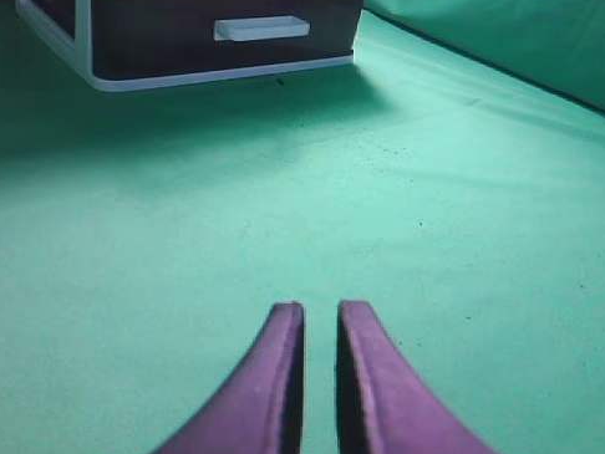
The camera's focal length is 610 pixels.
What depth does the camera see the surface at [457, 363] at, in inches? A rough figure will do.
15 inches
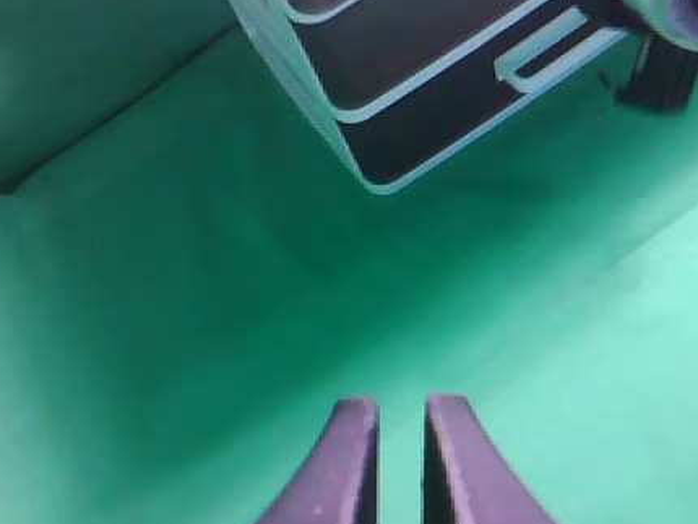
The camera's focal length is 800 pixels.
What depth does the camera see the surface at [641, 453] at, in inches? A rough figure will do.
19 inches
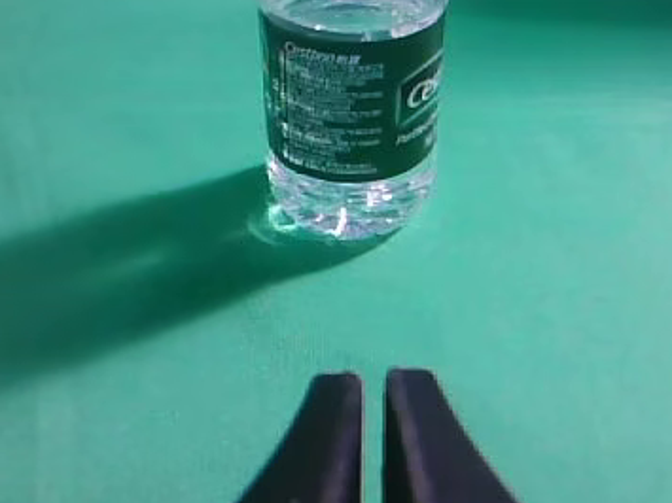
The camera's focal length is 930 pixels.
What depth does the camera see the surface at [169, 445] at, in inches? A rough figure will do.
11 inches
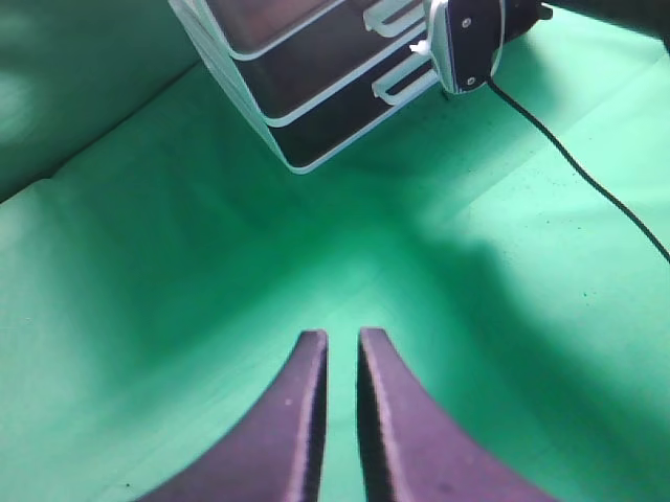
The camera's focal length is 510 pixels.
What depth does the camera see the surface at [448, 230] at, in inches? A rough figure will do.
21 inches
